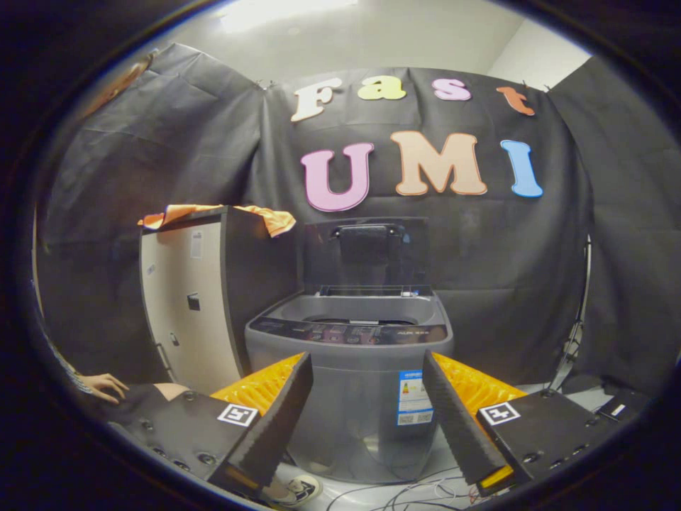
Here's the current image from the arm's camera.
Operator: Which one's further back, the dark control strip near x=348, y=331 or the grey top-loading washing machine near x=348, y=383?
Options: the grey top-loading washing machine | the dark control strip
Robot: the dark control strip
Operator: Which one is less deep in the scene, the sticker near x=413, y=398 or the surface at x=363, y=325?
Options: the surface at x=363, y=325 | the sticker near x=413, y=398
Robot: the sticker near x=413, y=398
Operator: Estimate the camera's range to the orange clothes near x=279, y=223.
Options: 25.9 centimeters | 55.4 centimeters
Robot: 55.4 centimeters
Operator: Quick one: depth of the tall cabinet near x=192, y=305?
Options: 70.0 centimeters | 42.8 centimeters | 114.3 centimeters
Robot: 42.8 centimeters
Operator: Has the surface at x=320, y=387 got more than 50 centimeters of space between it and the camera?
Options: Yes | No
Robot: No
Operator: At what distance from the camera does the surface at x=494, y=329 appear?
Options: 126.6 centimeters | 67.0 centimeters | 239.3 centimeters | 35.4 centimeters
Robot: 67.0 centimeters
